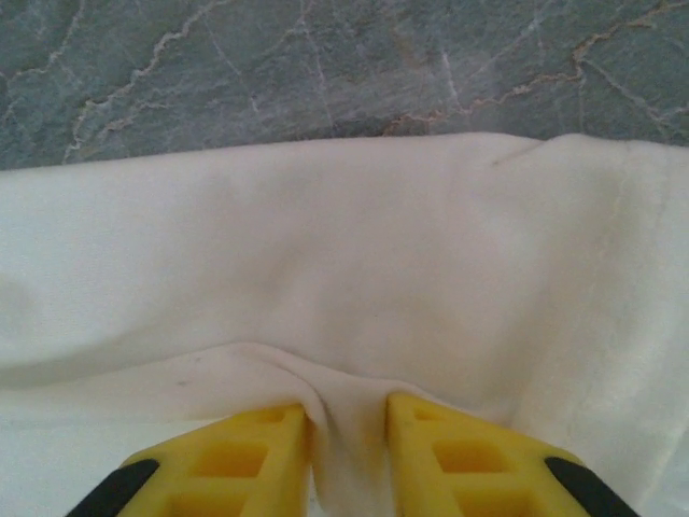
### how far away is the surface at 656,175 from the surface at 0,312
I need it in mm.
138 millimeters

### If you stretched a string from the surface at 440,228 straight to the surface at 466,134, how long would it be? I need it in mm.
20 millimeters

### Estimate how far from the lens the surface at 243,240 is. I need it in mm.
86 millimeters

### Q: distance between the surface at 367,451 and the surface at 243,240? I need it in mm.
54 millimeters

